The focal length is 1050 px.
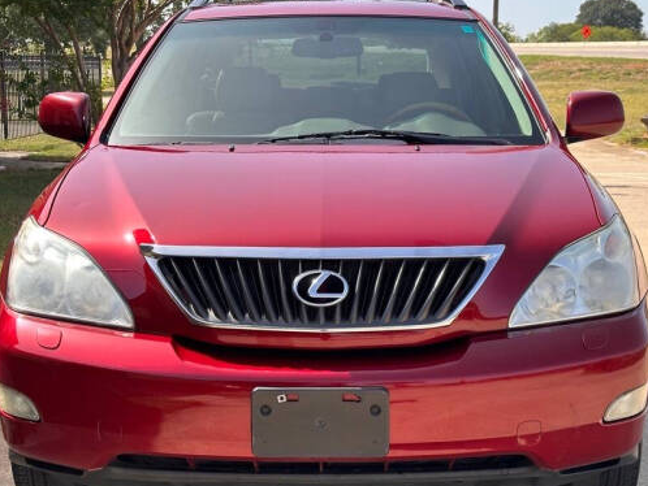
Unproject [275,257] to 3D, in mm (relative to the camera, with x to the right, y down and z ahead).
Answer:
(-126, 39, 2696)

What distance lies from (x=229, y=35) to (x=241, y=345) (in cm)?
197

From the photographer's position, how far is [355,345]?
2645 mm

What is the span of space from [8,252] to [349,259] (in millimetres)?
1095

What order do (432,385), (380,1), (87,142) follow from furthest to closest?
(380,1), (87,142), (432,385)

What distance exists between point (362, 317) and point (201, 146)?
117cm

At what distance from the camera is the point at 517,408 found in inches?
104

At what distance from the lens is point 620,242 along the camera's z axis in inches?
118

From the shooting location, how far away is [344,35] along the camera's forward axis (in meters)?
4.30

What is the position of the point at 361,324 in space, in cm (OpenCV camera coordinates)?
(9, 21, 265)

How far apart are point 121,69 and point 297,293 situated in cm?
1431

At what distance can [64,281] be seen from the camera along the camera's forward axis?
112 inches

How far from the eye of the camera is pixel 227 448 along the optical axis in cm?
263

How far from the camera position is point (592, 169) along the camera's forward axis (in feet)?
48.6

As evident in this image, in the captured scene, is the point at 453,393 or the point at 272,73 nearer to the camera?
the point at 453,393

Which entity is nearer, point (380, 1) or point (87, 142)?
point (87, 142)

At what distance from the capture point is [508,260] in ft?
9.01

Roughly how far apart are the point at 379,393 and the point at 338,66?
189 cm

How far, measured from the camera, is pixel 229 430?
8.57 feet

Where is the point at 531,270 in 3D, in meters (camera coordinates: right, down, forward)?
(0.55, 0.07, 2.76)

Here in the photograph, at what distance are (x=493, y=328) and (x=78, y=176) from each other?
4.63ft

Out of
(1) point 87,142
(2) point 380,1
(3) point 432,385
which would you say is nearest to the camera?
(3) point 432,385

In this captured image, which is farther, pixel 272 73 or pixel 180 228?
pixel 272 73
